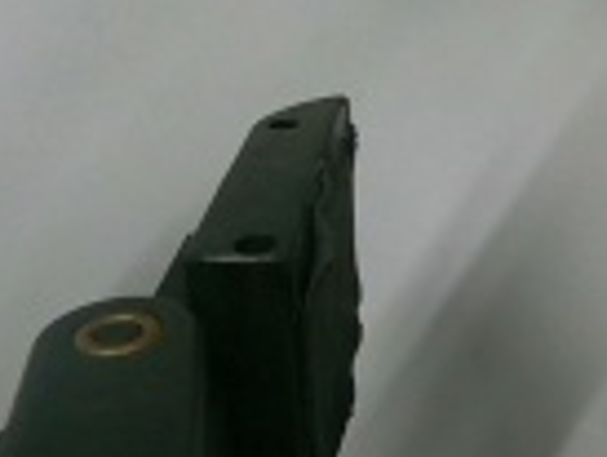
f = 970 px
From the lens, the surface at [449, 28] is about 13.7 cm away.
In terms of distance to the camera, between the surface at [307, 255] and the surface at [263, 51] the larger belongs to the surface at [263, 51].
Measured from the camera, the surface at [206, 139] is 13.4 cm away.
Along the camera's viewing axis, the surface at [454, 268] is 12.7 cm out.
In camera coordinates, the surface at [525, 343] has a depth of 12.4 cm.
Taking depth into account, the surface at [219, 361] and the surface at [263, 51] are 7.0 cm apart.
